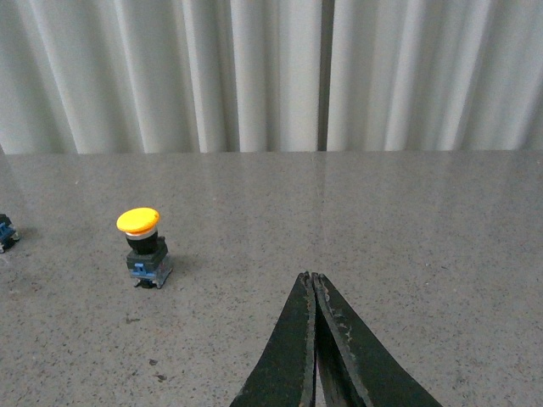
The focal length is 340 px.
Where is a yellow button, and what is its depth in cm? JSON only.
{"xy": [138, 220], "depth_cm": 31.0}
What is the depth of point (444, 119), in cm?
66.6
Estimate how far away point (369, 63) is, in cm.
62.8
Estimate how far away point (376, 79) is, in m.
0.641
